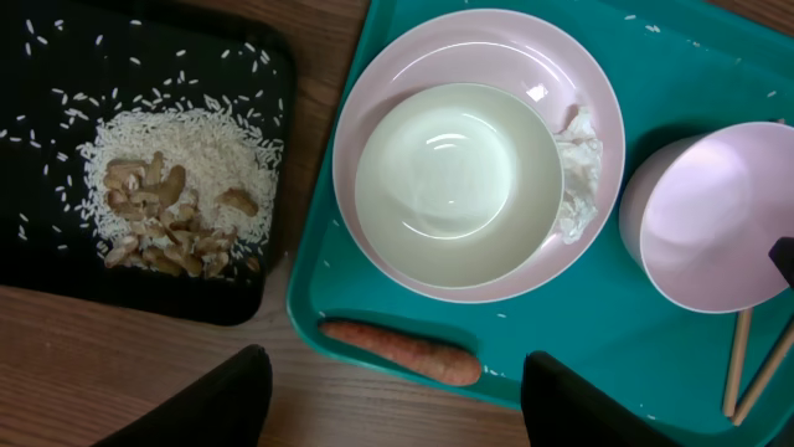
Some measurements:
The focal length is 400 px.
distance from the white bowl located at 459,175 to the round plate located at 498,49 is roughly 8.2cm
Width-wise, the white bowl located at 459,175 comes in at 12.4cm.
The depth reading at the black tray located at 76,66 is 25.4cm.
